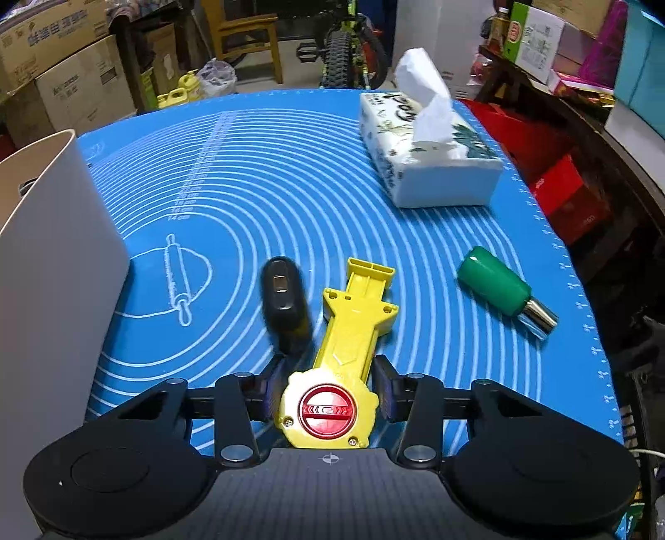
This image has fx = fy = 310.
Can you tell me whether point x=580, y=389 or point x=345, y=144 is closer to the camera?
point x=580, y=389

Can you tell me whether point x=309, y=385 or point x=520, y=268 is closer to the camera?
point x=309, y=385

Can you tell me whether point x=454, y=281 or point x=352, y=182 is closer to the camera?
point x=454, y=281

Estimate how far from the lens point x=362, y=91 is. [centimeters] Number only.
38

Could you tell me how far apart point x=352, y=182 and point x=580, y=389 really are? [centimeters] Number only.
24

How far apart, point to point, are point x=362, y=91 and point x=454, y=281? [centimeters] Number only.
34

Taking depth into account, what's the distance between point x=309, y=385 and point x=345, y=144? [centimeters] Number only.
26

